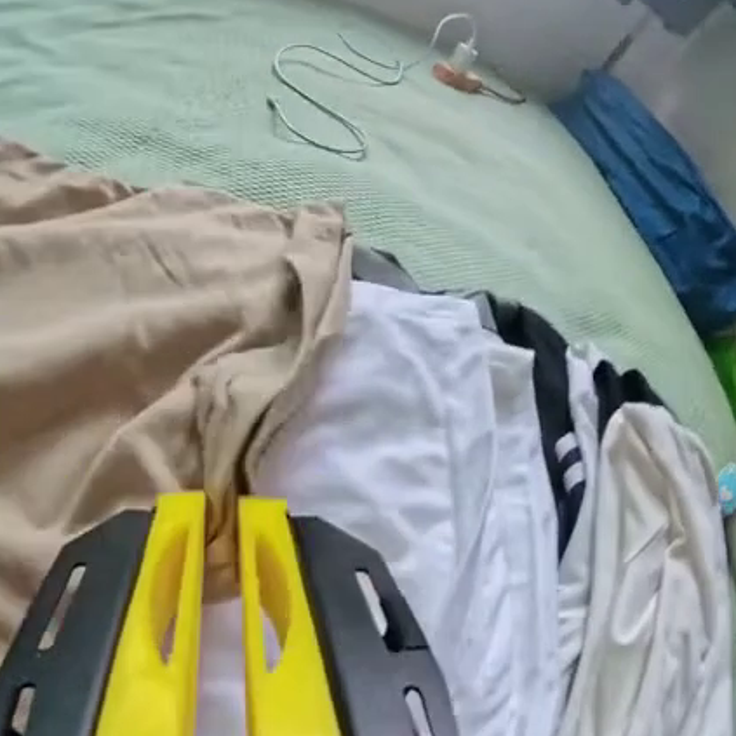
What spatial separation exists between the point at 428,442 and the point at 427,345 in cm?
4.7

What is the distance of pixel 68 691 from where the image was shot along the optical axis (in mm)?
50

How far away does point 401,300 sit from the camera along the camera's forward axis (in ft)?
0.80

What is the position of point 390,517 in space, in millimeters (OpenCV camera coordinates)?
(10, 57, 188)

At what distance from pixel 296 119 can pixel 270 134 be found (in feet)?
0.20

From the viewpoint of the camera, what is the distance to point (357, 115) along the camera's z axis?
0.54m

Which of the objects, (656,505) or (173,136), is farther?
(173,136)

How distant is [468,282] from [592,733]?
32.9 centimetres

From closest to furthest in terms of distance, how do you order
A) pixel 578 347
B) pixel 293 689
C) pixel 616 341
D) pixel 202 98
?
pixel 293 689 → pixel 578 347 → pixel 202 98 → pixel 616 341

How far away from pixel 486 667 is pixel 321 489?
9.5 cm

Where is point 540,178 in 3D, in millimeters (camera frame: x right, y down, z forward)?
(260, -286, 716)

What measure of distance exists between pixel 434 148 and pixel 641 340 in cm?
32.3

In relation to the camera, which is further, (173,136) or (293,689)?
(173,136)

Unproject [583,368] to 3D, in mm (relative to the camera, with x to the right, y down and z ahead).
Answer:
(137, -6, 309)

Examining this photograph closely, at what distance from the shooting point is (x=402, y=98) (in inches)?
25.63

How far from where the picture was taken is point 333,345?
0.668ft

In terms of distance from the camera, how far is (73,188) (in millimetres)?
248

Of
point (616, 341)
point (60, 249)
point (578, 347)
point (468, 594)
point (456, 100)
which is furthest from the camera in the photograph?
point (456, 100)

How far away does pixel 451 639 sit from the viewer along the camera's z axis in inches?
6.58

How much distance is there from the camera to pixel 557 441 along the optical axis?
27.8cm

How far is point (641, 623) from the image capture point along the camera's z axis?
196 millimetres

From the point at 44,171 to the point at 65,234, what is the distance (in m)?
0.08

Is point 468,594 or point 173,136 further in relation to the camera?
point 173,136
